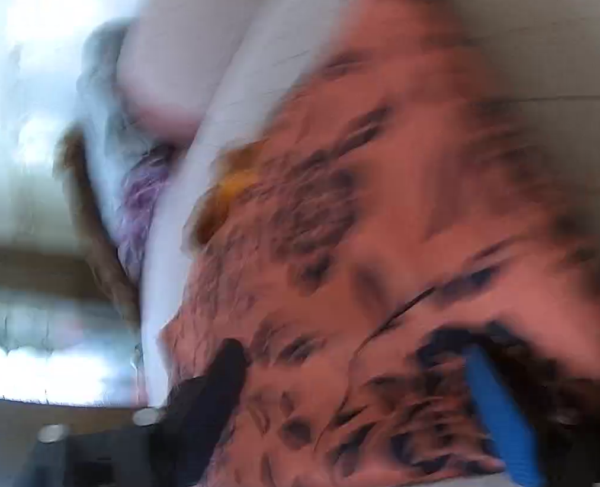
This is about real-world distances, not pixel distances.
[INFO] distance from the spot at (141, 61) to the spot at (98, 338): 1121 mm
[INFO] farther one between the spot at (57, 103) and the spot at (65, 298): the spot at (65, 298)
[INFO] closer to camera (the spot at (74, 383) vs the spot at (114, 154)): the spot at (114, 154)
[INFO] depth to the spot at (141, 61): 575 mm
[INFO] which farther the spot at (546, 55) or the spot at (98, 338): the spot at (98, 338)
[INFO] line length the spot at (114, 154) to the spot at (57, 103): 468 mm
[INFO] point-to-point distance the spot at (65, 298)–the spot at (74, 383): 344 mm
